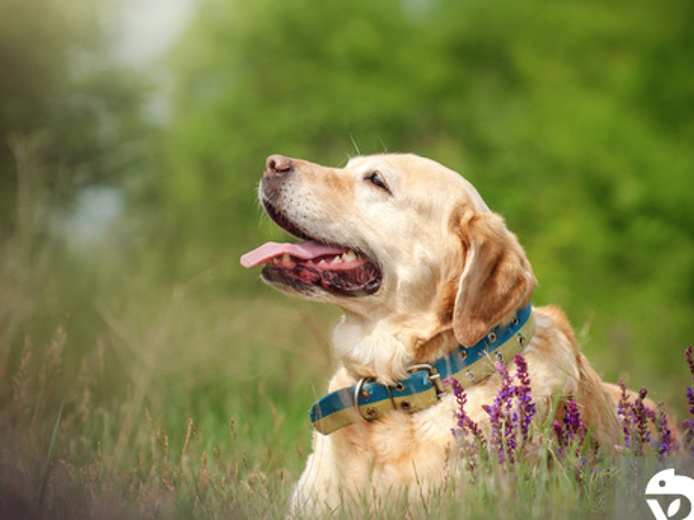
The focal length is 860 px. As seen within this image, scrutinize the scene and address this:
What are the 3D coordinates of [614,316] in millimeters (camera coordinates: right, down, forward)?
(3422, 725, 10843)

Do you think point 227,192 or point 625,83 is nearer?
point 625,83

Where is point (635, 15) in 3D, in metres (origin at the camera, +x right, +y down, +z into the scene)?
(4.99, -4.22, 14.77)

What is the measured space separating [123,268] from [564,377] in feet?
17.7

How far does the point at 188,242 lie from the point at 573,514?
40.0 feet

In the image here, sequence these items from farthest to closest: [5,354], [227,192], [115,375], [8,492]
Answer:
[227,192] > [115,375] > [5,354] > [8,492]

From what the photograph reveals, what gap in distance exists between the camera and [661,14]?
45.3ft

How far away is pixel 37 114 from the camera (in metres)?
8.57

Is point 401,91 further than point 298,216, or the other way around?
point 401,91

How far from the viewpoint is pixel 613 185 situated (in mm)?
12496

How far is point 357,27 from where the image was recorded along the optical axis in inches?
732

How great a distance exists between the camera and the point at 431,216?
11.5 ft

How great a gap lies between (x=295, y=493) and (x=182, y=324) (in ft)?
11.0

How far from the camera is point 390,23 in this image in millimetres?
19580

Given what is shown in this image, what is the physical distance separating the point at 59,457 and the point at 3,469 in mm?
496

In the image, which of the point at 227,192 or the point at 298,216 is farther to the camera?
the point at 227,192

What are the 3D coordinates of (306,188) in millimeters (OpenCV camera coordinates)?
(-166, -293, 3518)

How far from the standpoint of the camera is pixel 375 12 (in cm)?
1952

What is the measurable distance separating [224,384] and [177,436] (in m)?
1.19

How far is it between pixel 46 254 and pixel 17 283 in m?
0.82

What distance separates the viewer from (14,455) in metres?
3.39

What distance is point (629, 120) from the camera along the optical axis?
40.0ft

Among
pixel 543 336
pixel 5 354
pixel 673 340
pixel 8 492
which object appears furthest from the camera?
pixel 673 340
